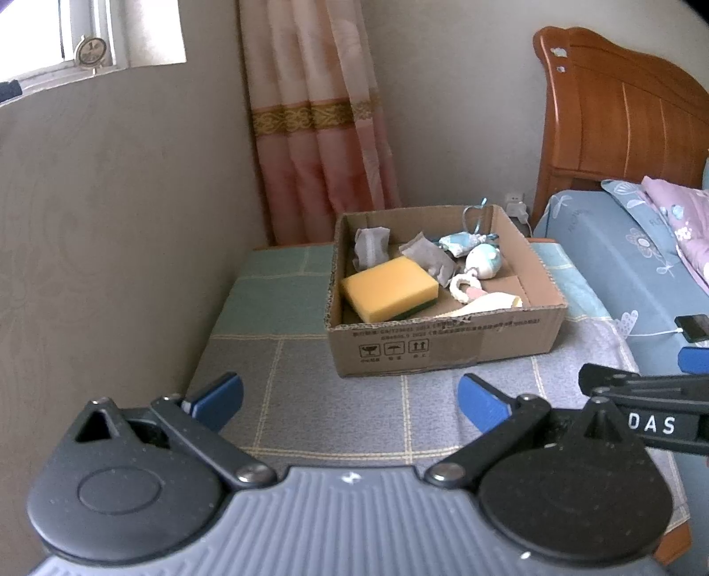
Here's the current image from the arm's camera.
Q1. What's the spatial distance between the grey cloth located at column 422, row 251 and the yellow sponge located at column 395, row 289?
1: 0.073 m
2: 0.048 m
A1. 1

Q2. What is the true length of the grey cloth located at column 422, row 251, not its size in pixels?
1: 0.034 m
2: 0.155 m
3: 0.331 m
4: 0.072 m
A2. 4

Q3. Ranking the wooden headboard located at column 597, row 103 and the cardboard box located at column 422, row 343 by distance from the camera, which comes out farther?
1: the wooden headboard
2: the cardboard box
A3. 1

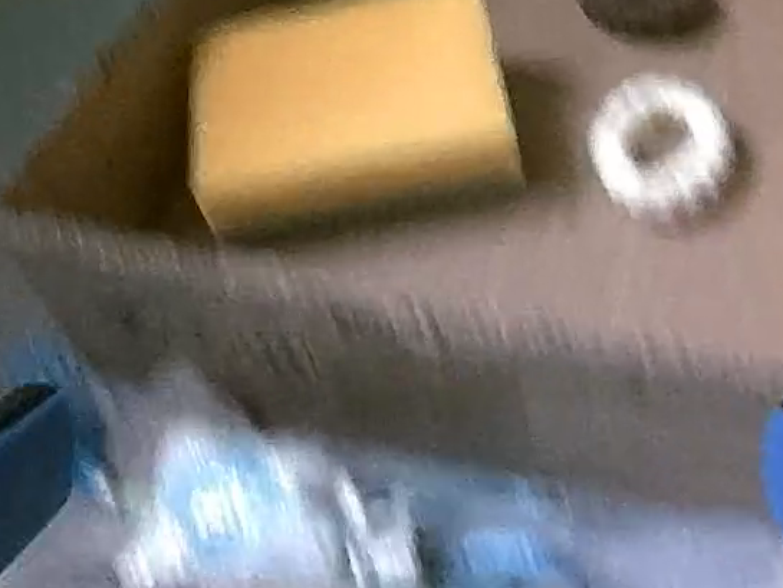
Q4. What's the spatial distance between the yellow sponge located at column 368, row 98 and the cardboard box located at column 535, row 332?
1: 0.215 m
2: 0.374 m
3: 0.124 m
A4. 3

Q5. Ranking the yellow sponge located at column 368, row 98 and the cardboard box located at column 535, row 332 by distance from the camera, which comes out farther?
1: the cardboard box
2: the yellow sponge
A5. 2

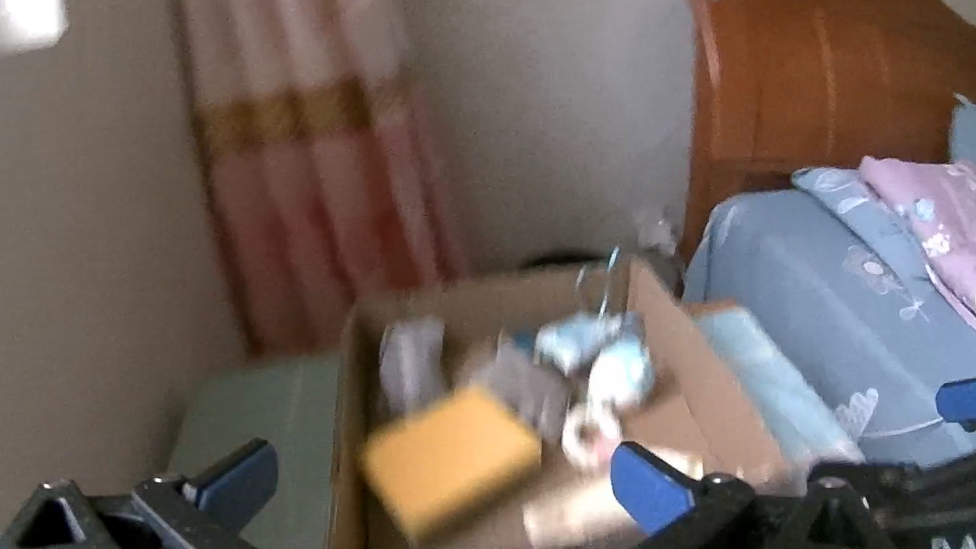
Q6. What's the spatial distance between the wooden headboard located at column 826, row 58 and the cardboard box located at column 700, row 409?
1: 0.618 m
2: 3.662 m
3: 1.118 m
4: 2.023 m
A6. 3

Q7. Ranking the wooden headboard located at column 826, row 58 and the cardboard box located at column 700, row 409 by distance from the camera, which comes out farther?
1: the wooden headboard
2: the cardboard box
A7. 1

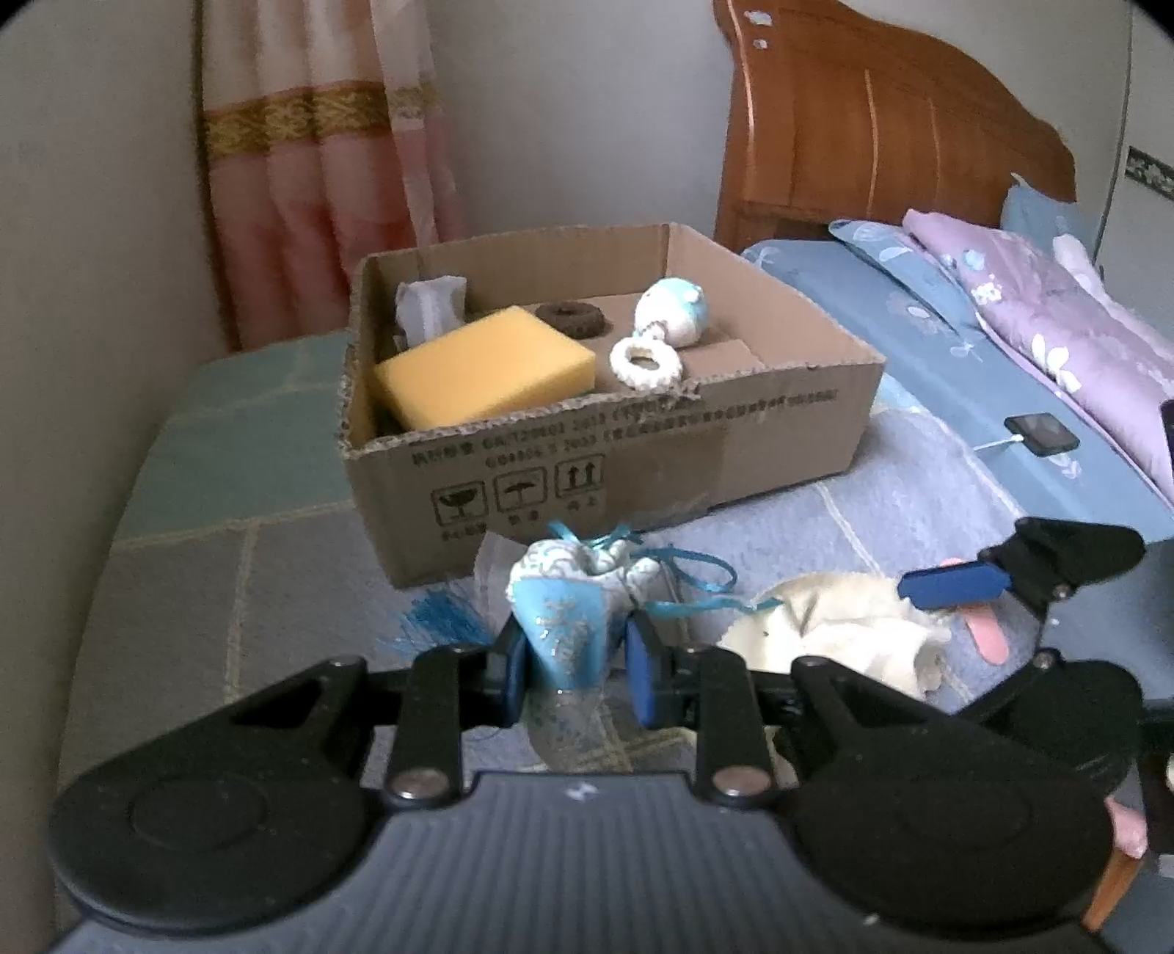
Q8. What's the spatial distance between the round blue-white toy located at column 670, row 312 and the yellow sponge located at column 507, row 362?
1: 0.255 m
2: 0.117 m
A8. 2

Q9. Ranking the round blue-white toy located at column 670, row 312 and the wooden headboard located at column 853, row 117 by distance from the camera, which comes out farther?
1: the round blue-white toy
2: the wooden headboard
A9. 2

